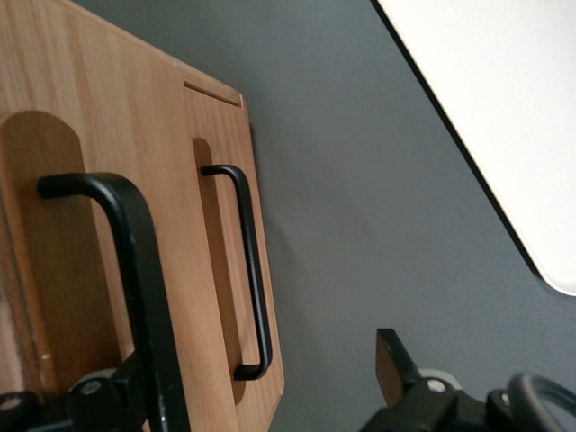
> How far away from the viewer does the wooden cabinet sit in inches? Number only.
7
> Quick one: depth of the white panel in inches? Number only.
12
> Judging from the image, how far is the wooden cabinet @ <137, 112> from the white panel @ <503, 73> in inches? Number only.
12
